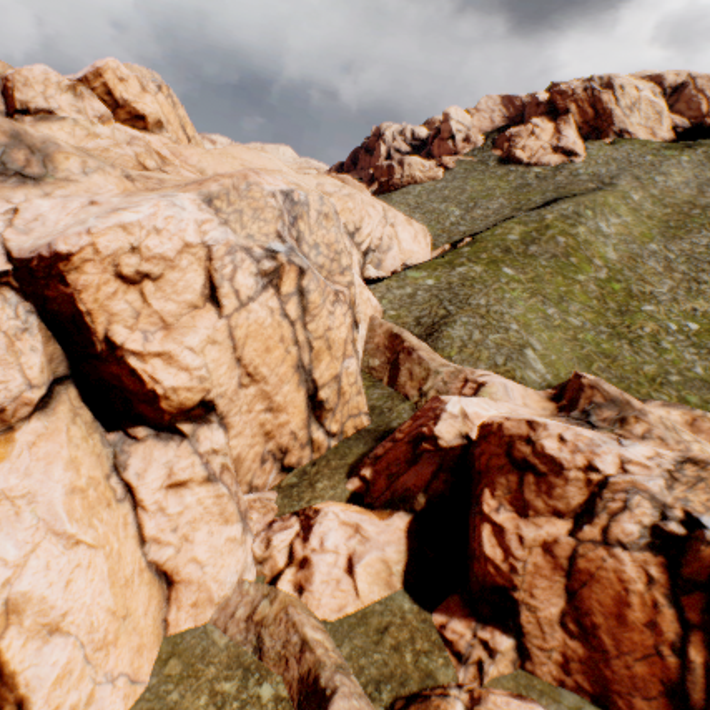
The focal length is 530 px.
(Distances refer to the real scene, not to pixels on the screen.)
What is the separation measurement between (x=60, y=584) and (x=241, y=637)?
668 cm

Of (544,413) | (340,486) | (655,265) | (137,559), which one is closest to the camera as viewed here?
(137,559)

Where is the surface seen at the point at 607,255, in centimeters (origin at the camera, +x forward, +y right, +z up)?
(5369, 2413, 998)

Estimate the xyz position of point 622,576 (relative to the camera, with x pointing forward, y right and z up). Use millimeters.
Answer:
(19058, 8443, -6952)

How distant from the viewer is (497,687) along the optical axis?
1892 cm

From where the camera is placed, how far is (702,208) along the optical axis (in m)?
65.4

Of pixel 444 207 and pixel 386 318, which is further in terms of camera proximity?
pixel 444 207

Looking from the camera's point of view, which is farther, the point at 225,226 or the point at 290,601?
the point at 225,226

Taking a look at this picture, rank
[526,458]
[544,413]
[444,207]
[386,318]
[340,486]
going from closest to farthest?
[526,458], [340,486], [544,413], [386,318], [444,207]

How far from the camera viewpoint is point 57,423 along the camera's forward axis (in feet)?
66.4

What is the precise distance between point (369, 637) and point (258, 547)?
5604 mm

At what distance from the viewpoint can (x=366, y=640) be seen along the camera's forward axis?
66.5ft

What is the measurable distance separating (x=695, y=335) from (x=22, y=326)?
46.7 meters

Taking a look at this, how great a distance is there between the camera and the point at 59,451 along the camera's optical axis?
64.1 ft

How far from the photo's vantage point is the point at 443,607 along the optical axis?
21502 mm

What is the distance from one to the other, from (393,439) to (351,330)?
708cm

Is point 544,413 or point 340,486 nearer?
point 340,486

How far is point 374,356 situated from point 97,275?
22653 mm

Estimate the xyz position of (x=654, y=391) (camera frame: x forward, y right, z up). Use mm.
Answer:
(37963, 19466, -2128)

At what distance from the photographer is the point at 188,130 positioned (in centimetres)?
4923

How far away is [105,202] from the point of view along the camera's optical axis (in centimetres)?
2455

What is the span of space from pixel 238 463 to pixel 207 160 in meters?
26.7

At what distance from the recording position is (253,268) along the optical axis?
24297 mm
